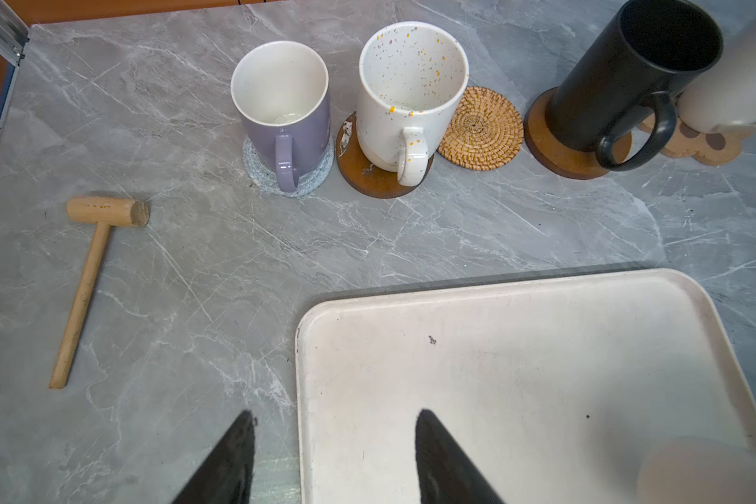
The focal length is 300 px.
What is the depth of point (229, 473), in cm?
7.0
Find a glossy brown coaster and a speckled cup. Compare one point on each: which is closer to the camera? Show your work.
Glossy brown coaster: pixel (375, 182), depth ≈ 32.7 cm
Speckled cup: pixel (414, 59), depth ≈ 28.7 cm
Depths: 28.7 < 32.7
Closer to the camera: speckled cup
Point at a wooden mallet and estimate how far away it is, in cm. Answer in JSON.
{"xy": [109, 212], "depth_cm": 31.1}
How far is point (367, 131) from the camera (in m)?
0.279
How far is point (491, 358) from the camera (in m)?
0.280
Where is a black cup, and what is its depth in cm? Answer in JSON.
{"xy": [659, 44], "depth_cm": 27.9}
